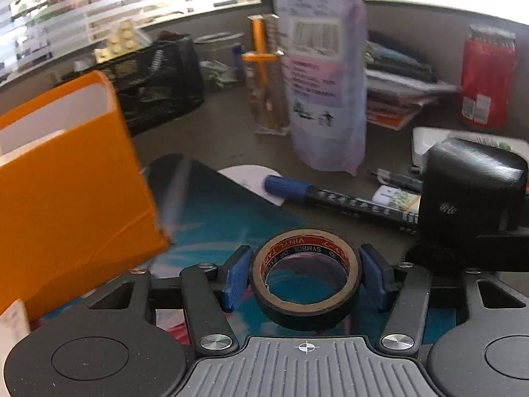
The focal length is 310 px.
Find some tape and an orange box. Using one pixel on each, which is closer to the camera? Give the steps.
Tape: at (319, 315), depth: about 11.1 cm
Orange box: at (66, 216), depth: about 13.3 cm
Compare the depths: 11.1 < 13.3
Answer: tape
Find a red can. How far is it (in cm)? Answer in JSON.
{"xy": [490, 49], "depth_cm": 25.6}
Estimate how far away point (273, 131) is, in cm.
32.7
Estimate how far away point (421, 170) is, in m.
0.24
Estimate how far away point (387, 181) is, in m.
0.24
